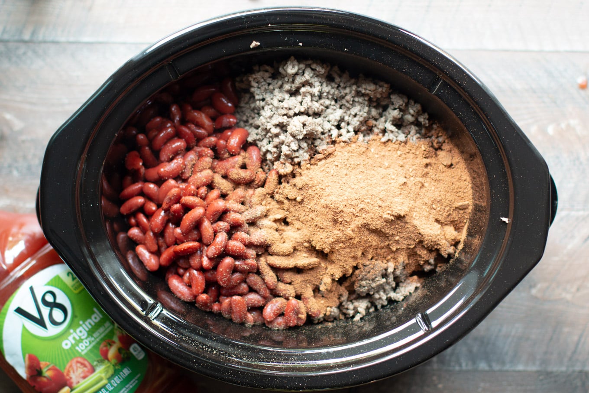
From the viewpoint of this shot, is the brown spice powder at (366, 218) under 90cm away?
yep
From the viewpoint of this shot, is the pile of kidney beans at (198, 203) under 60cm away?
yep
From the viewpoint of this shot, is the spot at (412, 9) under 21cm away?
nope
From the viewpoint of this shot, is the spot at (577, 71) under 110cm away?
yep
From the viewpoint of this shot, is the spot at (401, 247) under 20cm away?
nope
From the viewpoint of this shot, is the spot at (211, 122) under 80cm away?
yep
